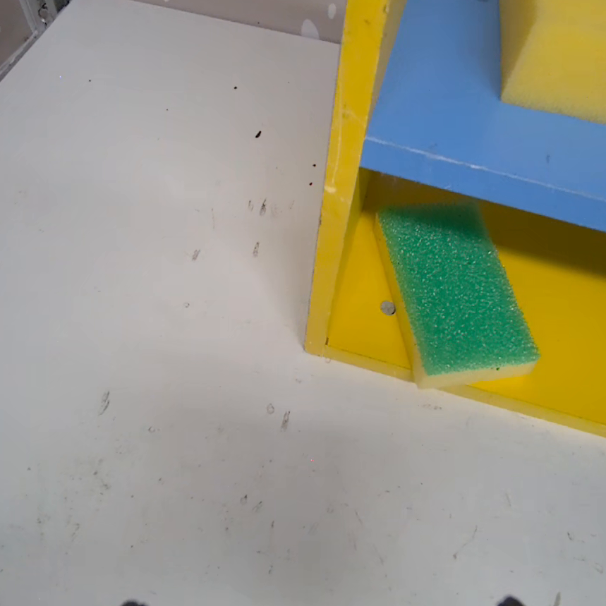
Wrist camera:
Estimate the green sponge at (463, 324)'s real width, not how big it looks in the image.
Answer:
7.0 centimeters
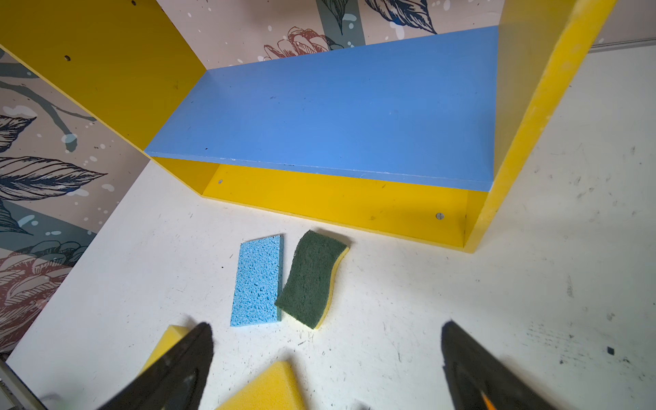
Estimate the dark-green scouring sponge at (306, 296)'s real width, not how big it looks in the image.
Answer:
6.5 centimeters
